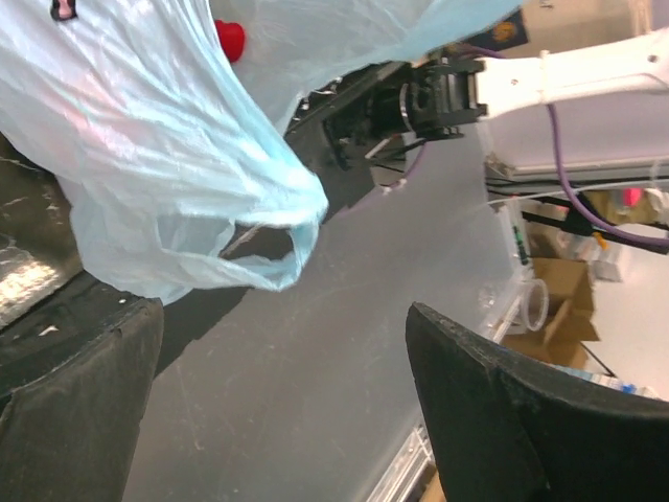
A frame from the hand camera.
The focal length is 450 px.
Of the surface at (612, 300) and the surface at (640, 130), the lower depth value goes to the surface at (640, 130).
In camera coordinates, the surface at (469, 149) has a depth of 81 centimeters.
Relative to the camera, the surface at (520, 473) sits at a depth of 8 centimeters.
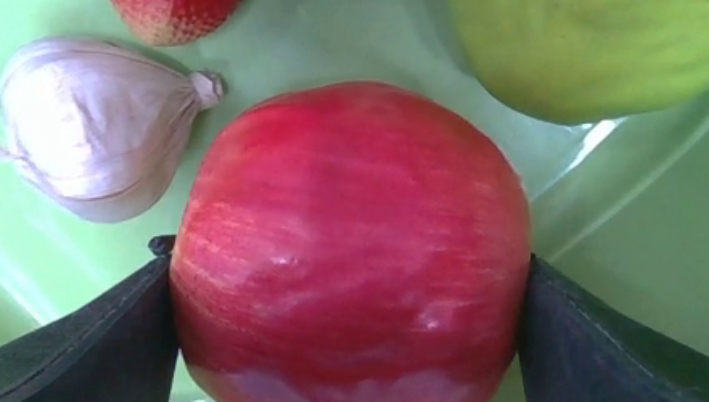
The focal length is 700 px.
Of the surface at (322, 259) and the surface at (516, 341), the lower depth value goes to the surface at (322, 259).
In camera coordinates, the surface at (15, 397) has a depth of 8 centimeters.
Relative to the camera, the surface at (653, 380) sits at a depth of 8 centimeters.
